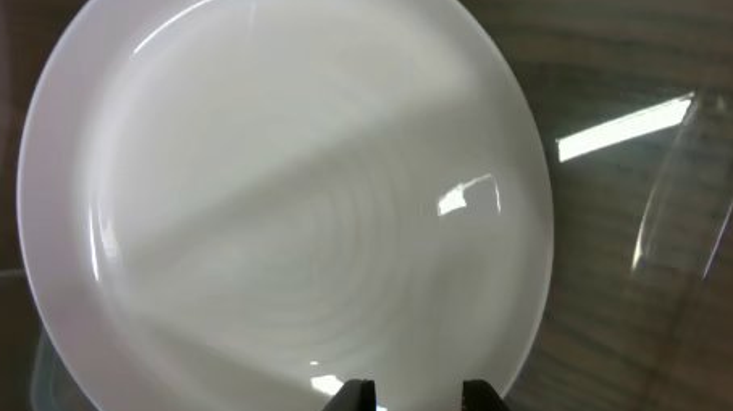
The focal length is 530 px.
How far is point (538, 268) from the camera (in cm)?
17.1
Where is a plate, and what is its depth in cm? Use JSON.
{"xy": [286, 207], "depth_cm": 19.2}
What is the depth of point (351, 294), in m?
0.189
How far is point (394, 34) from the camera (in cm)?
16.8
